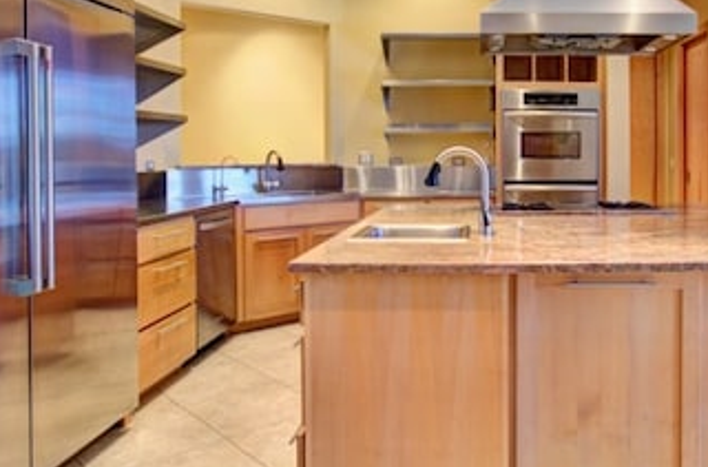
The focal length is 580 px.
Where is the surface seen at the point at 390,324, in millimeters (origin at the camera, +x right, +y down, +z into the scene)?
(124, 252, 1733)

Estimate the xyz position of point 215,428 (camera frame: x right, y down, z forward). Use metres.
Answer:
(-0.55, 0.82, 2.88)

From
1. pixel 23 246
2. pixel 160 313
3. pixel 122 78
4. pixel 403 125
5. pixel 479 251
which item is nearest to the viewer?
pixel 479 251

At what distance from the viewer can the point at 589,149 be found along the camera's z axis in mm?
3896

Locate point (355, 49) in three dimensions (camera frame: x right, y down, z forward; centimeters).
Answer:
(4, -148, 463)

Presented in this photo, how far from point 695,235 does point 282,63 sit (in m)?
3.80

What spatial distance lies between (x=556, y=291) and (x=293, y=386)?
1840mm

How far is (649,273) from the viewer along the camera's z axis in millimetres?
1610

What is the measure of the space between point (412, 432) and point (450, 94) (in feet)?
11.0

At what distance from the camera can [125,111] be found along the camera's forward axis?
2.71m

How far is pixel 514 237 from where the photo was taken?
78.8 inches

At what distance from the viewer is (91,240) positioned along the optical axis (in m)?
2.57

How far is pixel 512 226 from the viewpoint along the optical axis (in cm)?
228

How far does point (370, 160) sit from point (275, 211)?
101 centimetres

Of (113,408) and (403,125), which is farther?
(403,125)

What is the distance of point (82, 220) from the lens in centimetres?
252

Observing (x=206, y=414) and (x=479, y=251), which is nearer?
(x=479, y=251)

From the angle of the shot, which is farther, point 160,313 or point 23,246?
point 160,313

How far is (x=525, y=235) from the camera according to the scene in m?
2.04

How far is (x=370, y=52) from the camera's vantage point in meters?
4.61

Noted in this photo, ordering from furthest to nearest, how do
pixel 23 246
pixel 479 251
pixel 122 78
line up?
pixel 122 78, pixel 23 246, pixel 479 251

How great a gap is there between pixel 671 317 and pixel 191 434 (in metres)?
2.07

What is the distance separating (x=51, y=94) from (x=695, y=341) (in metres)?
2.33
